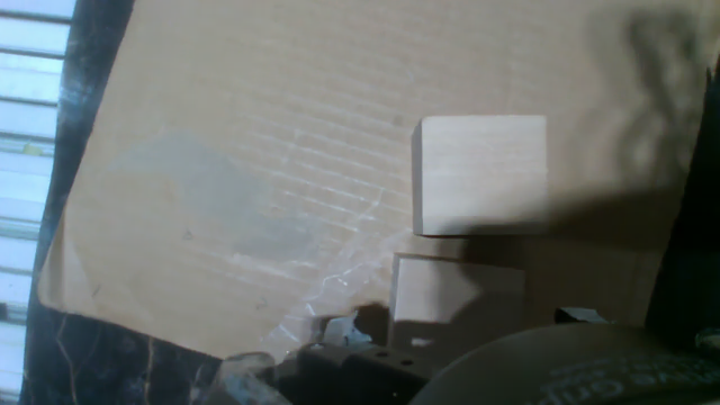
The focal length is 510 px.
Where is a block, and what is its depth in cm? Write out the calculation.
Position in the image: (478, 152)
Edges: (479, 116), (479, 233)
Size in pixels = 233 - 116 = 117 px
Physical size ~ 4.8 cm
Depth = focal length * physical size / size in pixels = 510 * 4.8 / 117 = 20.9 cm
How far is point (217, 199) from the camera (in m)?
0.258
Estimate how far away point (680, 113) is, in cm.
25.5
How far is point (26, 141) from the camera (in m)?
0.270
